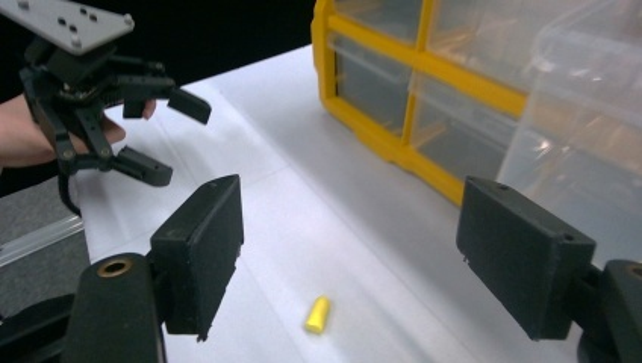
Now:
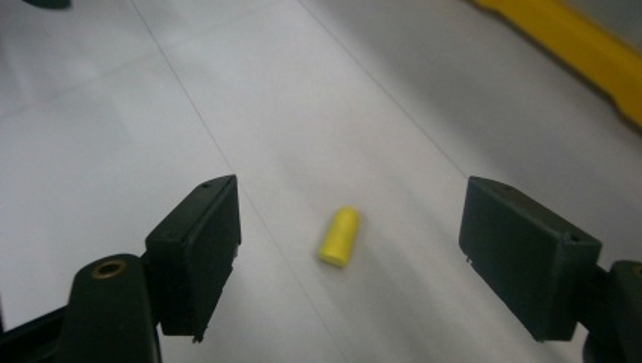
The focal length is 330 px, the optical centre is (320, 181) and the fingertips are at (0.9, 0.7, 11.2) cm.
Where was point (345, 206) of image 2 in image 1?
[322, 295]
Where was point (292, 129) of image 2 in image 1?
[289, 249]
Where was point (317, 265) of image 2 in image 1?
[303, 333]
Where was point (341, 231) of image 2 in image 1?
[319, 310]
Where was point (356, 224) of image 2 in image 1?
[328, 306]
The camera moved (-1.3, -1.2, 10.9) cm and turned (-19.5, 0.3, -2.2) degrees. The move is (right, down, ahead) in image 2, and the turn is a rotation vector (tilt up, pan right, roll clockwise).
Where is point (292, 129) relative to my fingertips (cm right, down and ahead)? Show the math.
Same point in image 1: (289, 249)
Lens distortion: small
With the camera's turn undone = (289, 249) rotated by (19.5, -0.3, 2.2) degrees = (287, 134)
Parallax in x = 287 - 292 = -5 px, too small to triangulate
Depth: about 17.1 cm
Right of the camera = (x - centre x) * depth / focal length = (292 - 320) * 17.1 / 330 = -1.5 cm
Down from the camera = (y - centre y) * depth / focal length = (129 - 181) * 17.1 / 330 = -2.7 cm
Offset = (right, down, depth) - fingertips = (-1.5, -2.7, 17.1) - (0.9, 0.7, 11.2) = (-2.4, -3.4, 5.9) cm
Between the fingers? no
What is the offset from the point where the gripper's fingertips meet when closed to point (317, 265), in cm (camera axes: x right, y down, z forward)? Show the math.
Same point in image 1: (303, 333)
Lens distortion: small
With the camera's turn undone = (303, 333) rotated by (19.5, -0.3, 2.2) degrees = (300, 211)
Parallax in y = 211 - 265 = -54 px
Pixels from centre = 211 - 181 = 30 px
Depth = (focal length * move down - pixels from centre * move ahead) / parallax = (330 * (-1.2) - 30 * 10.9) / (-54) = (-396 - 327) / (-54) = -723 / (-54) = 13.4 cm
Right of the camera = (x - centre x) * depth / focal length = (317 - 320) * 13.4 / 330 = -0.1 cm
Down from the camera = (y - centre y) * depth / focal length = (265 - 181) * 13.4 / 330 = 3.4 cm
Offset = (right, down, depth) - fingertips = (-0.1, 3.4, 13.4) - (0.9, 0.7, 11.2) = (-1.0, 2.7, 2.2) cm
Between the fingers? no
